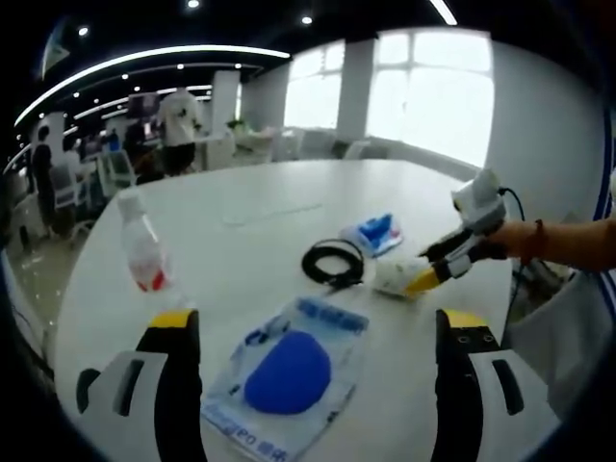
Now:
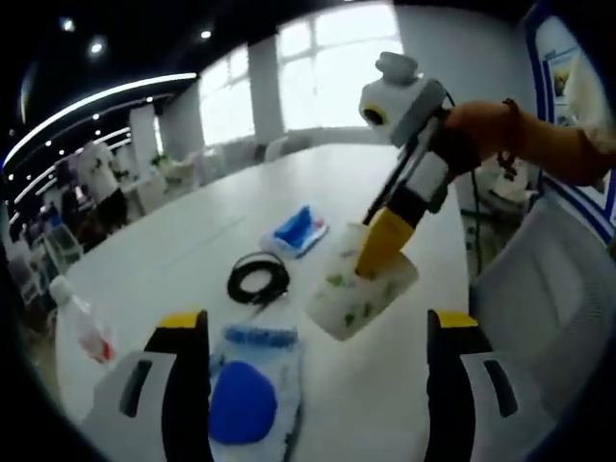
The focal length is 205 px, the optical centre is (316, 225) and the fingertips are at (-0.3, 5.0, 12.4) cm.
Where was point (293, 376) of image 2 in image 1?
[354, 360]
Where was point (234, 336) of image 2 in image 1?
[306, 308]
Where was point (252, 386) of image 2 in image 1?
[310, 359]
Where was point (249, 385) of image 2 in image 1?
[307, 358]
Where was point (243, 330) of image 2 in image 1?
[317, 305]
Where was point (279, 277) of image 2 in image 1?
[356, 269]
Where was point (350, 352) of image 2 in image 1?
[406, 352]
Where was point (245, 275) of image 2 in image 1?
[323, 257]
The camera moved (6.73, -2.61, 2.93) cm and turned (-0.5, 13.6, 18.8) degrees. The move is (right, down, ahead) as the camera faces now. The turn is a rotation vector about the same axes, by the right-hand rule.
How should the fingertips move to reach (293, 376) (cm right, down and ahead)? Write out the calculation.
In image 1: (354, 360)
Lens distortion: too large to triangulate
Depth by eye ≈ 17.2 cm
Right of the camera ≈ -2.5 cm
Down from the camera ≈ 16.0 cm
Offset = (right, down, depth) − fingertips = (-2.5, 16.0, 17.2) − (-0.3, 5.0, 12.4) = (-2.2, 11.0, 4.8) cm
Would closing now pinch that exact spot? no
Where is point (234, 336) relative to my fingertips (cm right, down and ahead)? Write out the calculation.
In image 1: (306, 308)
Lens distortion: too large to triangulate
Depth by eye ≈ 21.0 cm
Right of the camera ≈ -10.1 cm
Down from the camera ≈ 13.6 cm
Offset = (right, down, depth) − fingertips = (-10.1, 13.6, 21.0) − (-0.3, 5.0, 12.4) = (-9.8, 8.6, 8.6) cm
Would closing now pinch that exact spot? no
